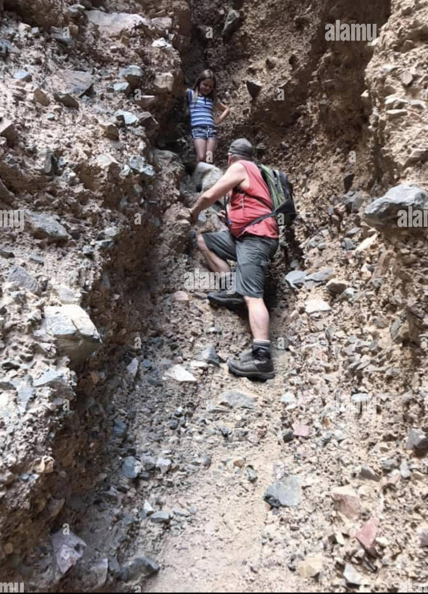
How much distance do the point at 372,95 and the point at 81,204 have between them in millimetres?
1898

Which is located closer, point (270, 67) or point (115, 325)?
point (115, 325)

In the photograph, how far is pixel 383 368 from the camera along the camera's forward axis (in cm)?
229

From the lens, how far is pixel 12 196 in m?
2.39

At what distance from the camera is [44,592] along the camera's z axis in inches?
67.0

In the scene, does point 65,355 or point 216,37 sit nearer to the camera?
point 65,355

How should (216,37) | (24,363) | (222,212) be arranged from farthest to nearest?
(216,37) → (222,212) → (24,363)

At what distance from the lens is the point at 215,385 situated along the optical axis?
305cm

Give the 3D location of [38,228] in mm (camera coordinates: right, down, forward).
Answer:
(-951, -374, 2378)

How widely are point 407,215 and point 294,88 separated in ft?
8.40

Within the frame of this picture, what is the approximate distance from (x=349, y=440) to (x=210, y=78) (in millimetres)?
3729

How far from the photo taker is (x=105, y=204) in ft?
9.17

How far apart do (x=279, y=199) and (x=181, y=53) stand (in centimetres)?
197

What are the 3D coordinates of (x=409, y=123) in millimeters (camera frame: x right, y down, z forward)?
(1006, -892, 2279)

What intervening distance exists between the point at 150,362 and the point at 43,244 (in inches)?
42.5

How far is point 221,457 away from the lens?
2617mm

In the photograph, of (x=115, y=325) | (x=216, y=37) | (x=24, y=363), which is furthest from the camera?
(x=216, y=37)

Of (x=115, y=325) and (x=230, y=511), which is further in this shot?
(x=115, y=325)

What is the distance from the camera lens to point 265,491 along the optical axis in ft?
7.96

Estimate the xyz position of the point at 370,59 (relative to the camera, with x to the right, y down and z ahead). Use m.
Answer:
(1.01, -1.53, 2.86)

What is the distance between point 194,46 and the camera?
4.92 m

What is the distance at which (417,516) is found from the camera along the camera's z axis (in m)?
1.77

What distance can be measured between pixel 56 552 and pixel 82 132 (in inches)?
92.5
